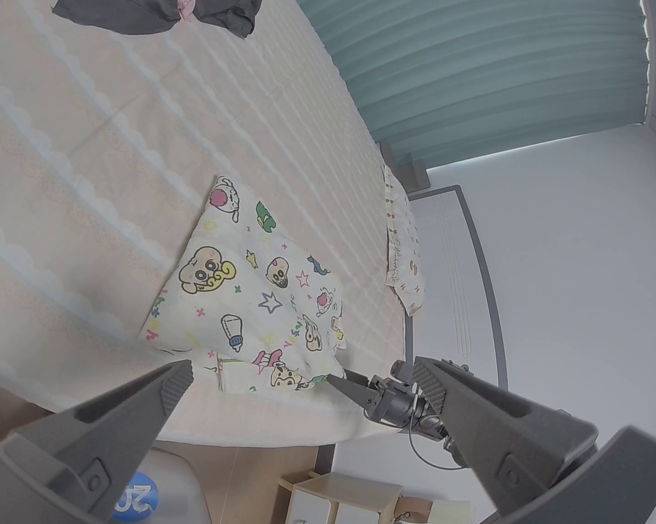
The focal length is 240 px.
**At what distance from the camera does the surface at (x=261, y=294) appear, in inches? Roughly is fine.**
roughly 9 in

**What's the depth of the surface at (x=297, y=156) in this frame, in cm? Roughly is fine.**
roughly 45 cm

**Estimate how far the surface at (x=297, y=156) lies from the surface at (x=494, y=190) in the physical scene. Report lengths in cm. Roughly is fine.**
roughly 154 cm

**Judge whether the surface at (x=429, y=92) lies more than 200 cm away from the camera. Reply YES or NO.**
NO

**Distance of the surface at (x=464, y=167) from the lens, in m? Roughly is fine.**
roughly 1.62 m

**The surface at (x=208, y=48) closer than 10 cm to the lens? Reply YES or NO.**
NO

